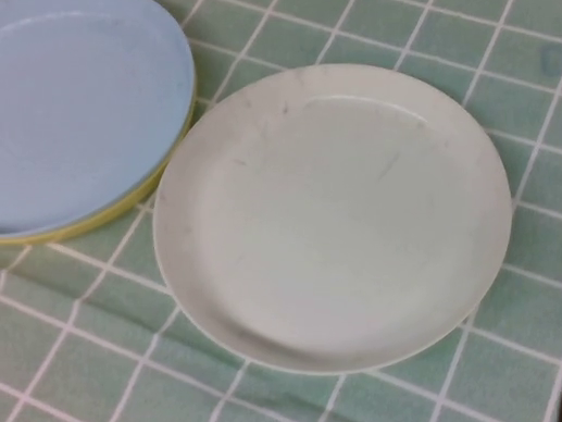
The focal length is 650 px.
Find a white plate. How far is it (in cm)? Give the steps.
Pixel: (334, 210)
Opposite edges: (154, 219), (510, 219)
Span in pixels = 510 - 154 = 356 px
Physical span ≈ 19.0 cm
Depth = focal length · physical span / span in pixels = 650 · 19.0 / 356 = 34.7 cm
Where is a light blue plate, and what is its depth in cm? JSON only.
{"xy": [98, 74], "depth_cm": 42.3}
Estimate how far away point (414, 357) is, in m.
0.33
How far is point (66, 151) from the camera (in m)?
0.40
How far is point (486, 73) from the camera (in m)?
0.41
